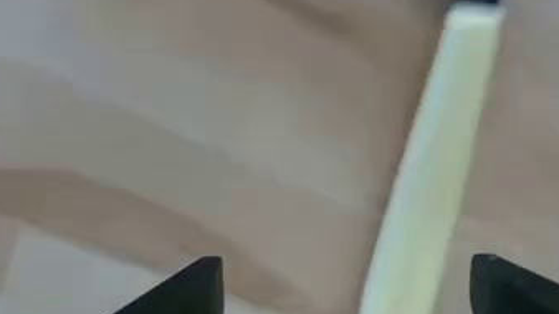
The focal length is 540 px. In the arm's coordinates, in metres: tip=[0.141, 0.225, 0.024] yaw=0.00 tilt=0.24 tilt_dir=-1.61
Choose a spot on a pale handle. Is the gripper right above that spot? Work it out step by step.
Pale handle: at (404, 276)
Going straight down, the gripper lands at: (351, 194)
Error right in the image ≈ 0.015 m
Error up in the image ≈ -0.022 m
Image right, in the arm's axes = (cos(yaw), sin(yaw)) = (cos(0.00), sin(0.00)) = (1.000, 0.000)
Image up, in the arm's axes = (-sin(yaw), cos(yaw)) = (0.000, 1.000)
Move = error right · image right + error up · image up = 0.015 · (1.000, 0.000) + (-0.022) · (0.000, 1.000) = (0.015, -0.022) m
Goal = tip + move = (0.141, 0.225) + (0.015, -0.022) = (0.156, 0.203) m
Length of the move = √(0.015² + (-0.022)²) = 0.027 m
Lined up (within 0.02 m)? 0.027 ≥ 0.02, so no
